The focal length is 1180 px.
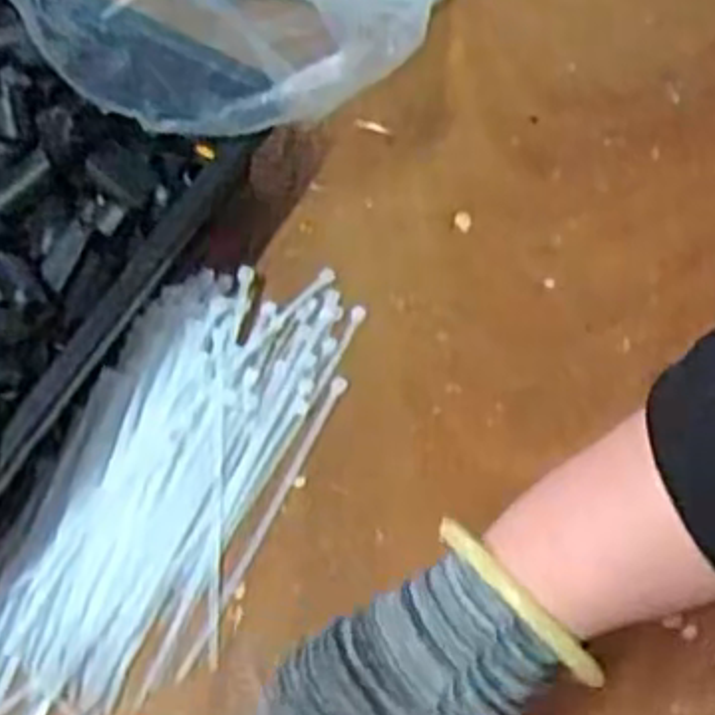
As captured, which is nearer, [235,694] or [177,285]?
[235,694]

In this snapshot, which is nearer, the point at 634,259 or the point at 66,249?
the point at 66,249

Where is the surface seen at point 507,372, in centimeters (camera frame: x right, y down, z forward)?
(7.1, 0.7, 55.5)

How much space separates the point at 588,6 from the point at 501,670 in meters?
0.405

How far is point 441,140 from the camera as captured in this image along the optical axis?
0.603 metres

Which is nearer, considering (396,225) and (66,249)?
(66,249)

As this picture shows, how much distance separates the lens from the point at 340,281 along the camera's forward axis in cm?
56.6

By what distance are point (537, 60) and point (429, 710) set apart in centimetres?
37.6

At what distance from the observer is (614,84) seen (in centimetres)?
62.3

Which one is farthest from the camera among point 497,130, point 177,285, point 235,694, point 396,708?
point 497,130

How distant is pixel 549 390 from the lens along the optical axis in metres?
0.554

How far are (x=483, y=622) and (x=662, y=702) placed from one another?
0.180m

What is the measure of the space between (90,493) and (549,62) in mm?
324

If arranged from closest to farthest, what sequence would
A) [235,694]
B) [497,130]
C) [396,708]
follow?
[396,708] → [235,694] → [497,130]

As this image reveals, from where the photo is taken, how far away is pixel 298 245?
57.2 centimetres

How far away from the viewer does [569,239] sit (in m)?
0.586

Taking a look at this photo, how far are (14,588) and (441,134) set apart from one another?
0.298m

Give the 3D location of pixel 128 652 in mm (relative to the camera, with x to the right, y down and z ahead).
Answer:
(-93, 119, 495)

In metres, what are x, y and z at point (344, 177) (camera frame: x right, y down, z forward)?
(-0.006, -0.091, 0.593)

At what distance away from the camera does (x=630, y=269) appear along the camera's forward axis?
58.2 cm

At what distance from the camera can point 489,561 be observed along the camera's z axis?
0.371 m

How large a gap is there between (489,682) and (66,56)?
1.077 feet

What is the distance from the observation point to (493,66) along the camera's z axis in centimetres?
61.8
